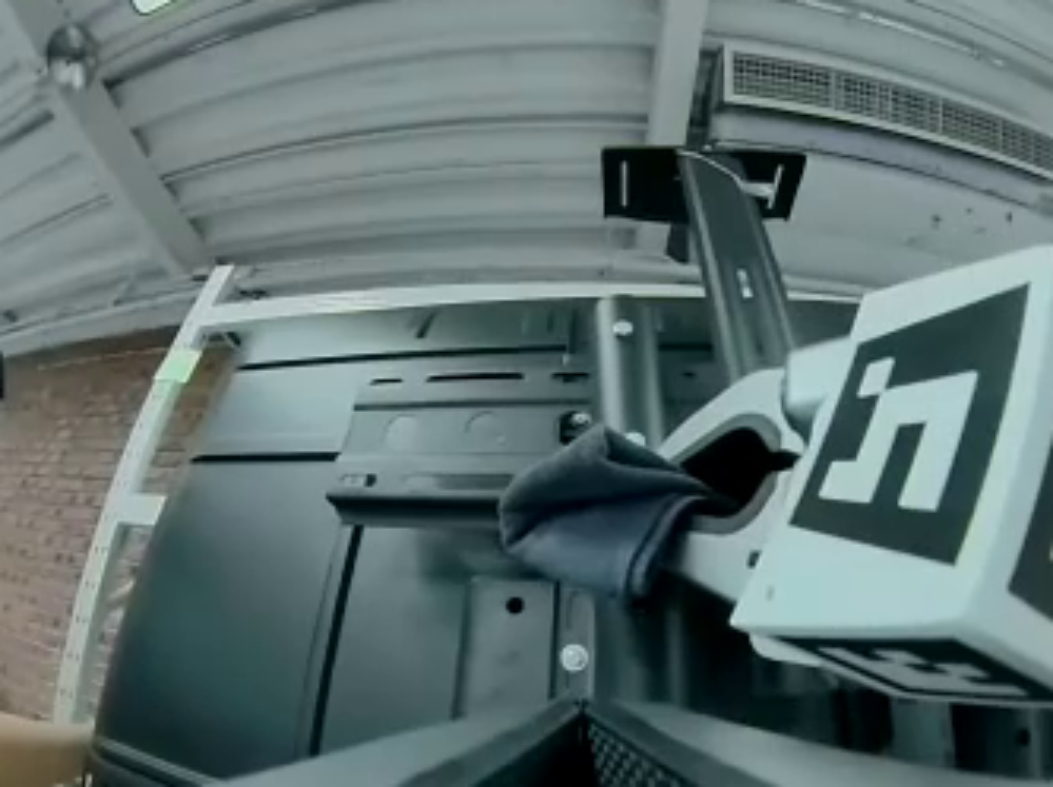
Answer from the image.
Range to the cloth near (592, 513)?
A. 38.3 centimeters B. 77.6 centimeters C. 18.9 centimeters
C
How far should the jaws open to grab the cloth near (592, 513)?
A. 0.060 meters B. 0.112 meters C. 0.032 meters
A
